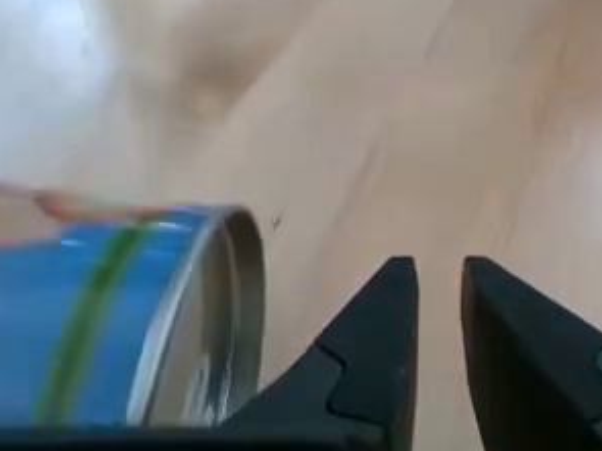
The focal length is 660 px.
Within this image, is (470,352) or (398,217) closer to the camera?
(470,352)

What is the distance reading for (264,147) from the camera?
20.2 centimetres

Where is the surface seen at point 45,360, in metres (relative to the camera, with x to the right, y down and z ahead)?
(-0.031, 0.017, 0.089)

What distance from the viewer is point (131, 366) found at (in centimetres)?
8.8

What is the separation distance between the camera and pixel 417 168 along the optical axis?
0.633 ft

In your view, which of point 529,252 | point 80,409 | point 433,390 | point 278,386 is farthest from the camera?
point 529,252

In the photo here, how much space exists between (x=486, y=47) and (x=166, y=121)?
115 mm

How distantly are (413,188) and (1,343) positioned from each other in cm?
12.3

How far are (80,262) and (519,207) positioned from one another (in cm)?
12.5

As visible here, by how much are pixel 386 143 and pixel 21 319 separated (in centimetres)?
13.0

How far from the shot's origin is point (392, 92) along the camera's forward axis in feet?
0.709

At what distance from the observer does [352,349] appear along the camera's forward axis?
2.79 inches

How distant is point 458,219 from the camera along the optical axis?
0.588 feet

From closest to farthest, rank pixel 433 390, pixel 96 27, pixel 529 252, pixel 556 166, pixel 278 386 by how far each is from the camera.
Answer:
pixel 278 386, pixel 433 390, pixel 529 252, pixel 556 166, pixel 96 27

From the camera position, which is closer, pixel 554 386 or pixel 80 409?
pixel 554 386

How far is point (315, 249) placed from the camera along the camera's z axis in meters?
0.176

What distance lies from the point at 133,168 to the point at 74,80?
50 millimetres

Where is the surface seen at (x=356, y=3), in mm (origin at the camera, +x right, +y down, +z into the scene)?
(22, -88, 253)

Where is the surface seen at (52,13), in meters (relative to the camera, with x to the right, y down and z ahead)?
(-0.092, -0.080, 0.255)

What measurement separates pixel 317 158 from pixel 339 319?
12.2 centimetres

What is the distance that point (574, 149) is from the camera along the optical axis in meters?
0.195

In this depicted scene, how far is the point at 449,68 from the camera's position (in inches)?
8.82

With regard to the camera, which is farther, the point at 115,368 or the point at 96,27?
the point at 96,27
